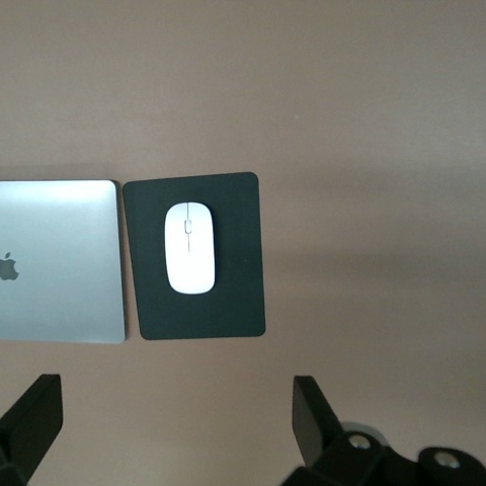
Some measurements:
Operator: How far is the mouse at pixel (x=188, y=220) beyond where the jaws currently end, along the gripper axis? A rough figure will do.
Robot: In the pointing direction, the distance still to close between the jaws and the mouse at pixel (x=188, y=220) is 31 centimetres.
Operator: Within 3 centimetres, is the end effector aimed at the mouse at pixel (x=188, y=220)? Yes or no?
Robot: No.
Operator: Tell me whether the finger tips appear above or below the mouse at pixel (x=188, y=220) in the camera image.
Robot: The finger tips appear below the mouse at pixel (x=188, y=220) in the camera image.
